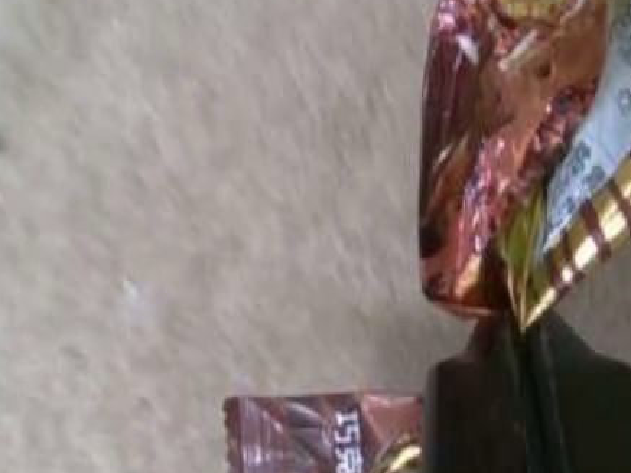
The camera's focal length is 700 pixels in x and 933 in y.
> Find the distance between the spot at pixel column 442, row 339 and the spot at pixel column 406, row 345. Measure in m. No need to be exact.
0.01 m
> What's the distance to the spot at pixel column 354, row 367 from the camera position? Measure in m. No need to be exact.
0.19 m
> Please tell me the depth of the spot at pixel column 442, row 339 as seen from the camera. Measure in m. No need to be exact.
0.18 m
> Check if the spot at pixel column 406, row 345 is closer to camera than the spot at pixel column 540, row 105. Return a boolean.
false
